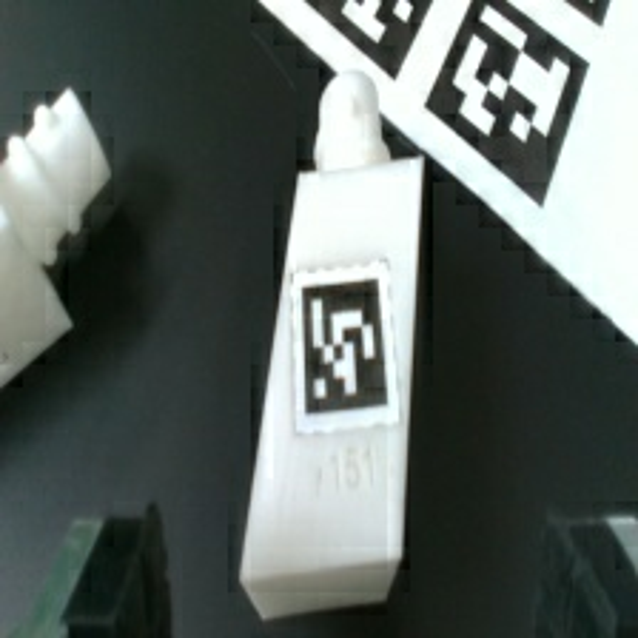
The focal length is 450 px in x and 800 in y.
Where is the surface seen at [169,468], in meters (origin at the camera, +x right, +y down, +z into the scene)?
(-0.048, 0.027, 0.140)

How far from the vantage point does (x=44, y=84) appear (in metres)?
0.184

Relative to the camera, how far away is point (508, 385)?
145 mm

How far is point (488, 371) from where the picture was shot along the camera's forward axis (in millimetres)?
146

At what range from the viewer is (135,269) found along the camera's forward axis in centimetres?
16.0

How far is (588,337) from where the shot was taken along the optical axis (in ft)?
0.489

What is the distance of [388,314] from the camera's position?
0.114 metres

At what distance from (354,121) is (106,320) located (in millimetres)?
92

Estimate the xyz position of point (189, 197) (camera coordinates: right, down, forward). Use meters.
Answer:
(-0.050, -0.024, 0.168)

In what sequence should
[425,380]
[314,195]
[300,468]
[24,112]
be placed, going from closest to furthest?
[300,468] < [314,195] < [425,380] < [24,112]

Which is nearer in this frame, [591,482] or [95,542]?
[95,542]

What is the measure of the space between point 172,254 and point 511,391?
11.8 cm

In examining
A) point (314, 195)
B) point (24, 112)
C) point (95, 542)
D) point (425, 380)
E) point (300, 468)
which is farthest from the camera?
point (24, 112)

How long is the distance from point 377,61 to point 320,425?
109 millimetres

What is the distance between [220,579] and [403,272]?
0.072 metres

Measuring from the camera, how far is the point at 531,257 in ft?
0.518

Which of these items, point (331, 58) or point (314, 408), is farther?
point (331, 58)

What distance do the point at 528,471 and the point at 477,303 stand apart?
0.113 ft

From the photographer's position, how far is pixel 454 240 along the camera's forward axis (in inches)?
6.31

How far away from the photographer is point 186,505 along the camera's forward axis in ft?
0.448

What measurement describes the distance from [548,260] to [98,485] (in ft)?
0.505

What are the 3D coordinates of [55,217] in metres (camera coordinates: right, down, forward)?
(-0.085, -0.017, 0.143)
